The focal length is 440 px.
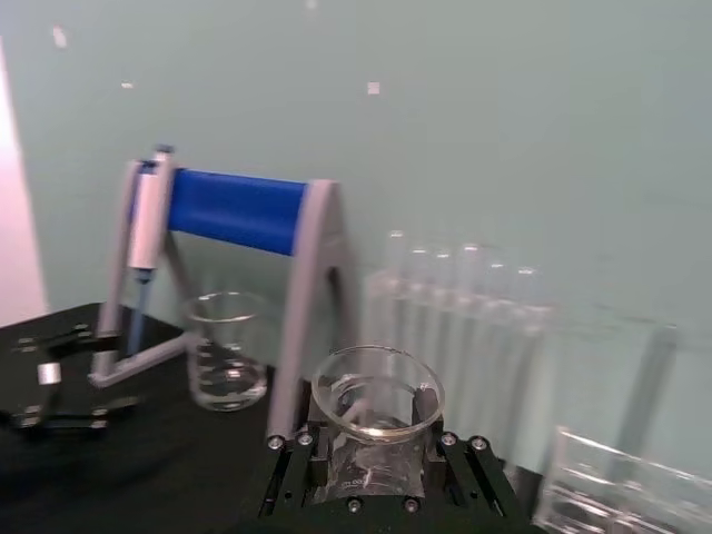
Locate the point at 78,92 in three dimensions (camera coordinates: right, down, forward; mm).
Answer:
(-454, -288, 717)

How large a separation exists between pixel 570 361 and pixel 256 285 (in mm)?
391

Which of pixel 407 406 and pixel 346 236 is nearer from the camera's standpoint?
pixel 407 406

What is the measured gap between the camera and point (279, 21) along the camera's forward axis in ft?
1.562

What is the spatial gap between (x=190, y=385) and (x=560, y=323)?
0.430 m

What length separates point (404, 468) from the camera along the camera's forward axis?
0.466 ft

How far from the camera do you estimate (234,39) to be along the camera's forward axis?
0.515 meters

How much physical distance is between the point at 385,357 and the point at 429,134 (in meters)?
0.300

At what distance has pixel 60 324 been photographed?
68.9cm

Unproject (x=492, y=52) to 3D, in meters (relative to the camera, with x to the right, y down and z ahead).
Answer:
(0.117, -0.181, 0.367)

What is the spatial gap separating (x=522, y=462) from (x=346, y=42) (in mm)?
456

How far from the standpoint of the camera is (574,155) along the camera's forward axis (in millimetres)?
351

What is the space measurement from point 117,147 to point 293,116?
36.6cm

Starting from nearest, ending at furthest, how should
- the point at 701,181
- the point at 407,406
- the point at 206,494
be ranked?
the point at 407,406
the point at 701,181
the point at 206,494

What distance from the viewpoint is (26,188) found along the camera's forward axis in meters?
0.897

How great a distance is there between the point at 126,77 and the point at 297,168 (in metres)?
0.344

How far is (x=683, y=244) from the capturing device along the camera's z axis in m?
0.325

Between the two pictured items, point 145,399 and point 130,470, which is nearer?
point 130,470

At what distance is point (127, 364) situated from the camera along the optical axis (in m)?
0.562

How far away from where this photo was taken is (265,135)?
52.2 cm

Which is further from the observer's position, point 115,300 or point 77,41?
point 77,41

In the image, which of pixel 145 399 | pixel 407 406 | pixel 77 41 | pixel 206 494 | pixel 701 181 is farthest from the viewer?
pixel 77 41

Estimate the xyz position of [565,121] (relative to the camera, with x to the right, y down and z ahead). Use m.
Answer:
(0.170, -0.117, 0.349)
